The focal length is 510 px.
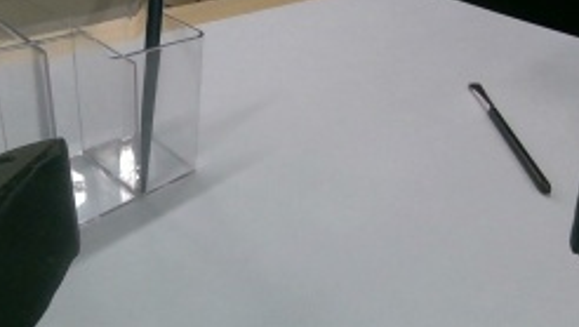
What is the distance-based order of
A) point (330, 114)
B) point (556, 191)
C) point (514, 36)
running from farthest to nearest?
1. point (514, 36)
2. point (330, 114)
3. point (556, 191)

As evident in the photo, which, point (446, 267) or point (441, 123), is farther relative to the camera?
point (441, 123)

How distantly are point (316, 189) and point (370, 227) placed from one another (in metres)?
0.040

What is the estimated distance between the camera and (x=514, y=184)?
0.334 meters

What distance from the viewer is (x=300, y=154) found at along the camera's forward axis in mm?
333

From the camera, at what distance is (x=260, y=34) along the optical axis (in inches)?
19.54

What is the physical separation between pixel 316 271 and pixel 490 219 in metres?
0.117

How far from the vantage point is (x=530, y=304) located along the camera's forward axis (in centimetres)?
25.3

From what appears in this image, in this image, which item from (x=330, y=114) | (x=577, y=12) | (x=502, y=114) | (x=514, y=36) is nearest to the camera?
(x=330, y=114)

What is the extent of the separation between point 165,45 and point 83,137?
2.22 inches

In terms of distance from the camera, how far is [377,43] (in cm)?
51.5

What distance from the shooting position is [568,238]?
29.7cm

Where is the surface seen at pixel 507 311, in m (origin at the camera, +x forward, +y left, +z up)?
(0.247, -0.102, -0.069)

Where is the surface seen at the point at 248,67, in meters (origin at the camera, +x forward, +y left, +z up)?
(0.429, 0.035, 0.082)

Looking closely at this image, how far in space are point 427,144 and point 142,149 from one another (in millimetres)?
201

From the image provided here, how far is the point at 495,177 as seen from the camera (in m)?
0.338

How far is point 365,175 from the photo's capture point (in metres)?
0.323

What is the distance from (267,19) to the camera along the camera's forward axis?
53.2cm

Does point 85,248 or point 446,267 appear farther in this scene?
point 446,267

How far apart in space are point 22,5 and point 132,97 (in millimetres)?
66

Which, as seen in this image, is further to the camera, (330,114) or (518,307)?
(330,114)

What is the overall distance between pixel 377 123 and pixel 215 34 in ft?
0.642

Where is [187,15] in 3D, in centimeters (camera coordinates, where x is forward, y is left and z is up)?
(57.2, 11.8, 17.1)
